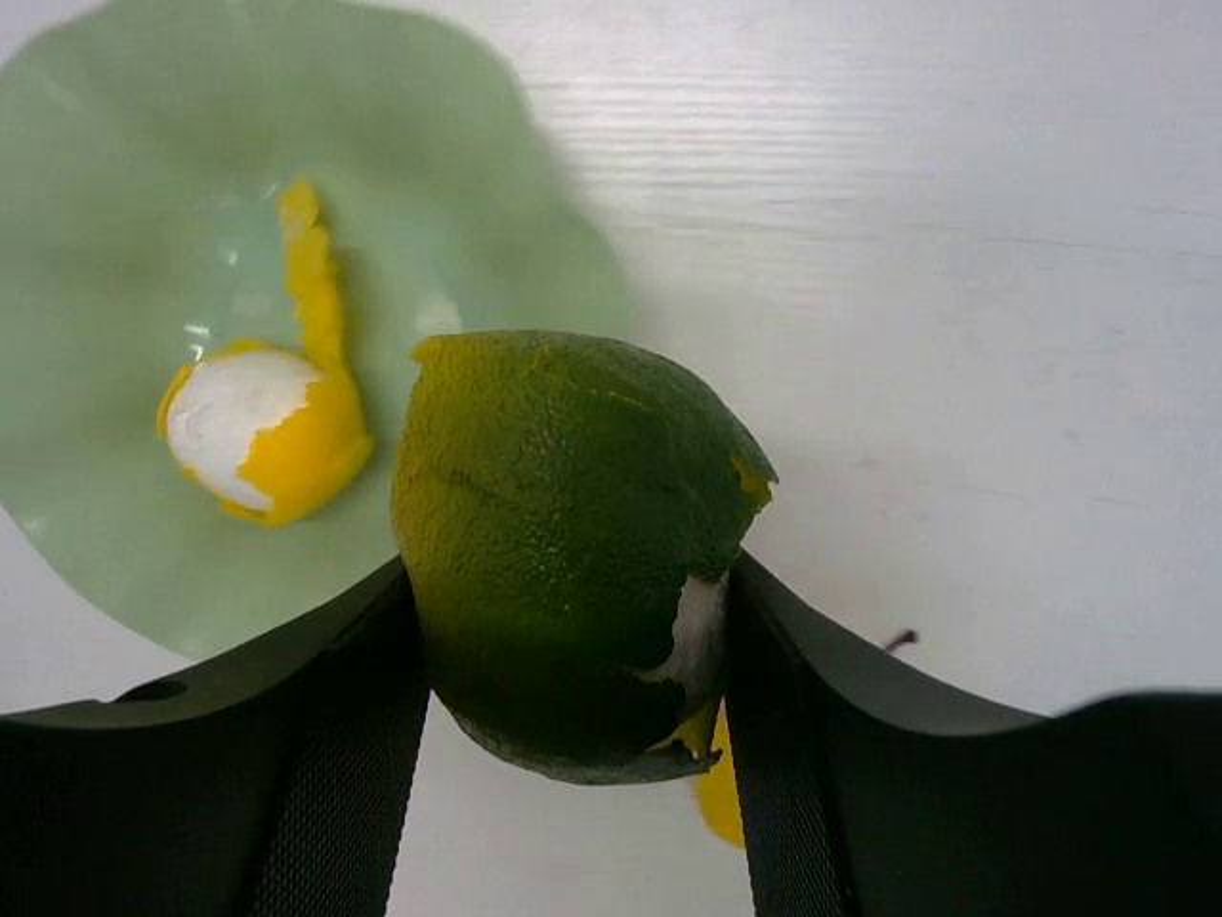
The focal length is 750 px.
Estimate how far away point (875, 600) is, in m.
0.308
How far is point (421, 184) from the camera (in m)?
0.256
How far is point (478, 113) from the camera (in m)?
0.223
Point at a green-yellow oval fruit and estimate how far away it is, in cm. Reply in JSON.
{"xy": [579, 495], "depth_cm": 10.0}
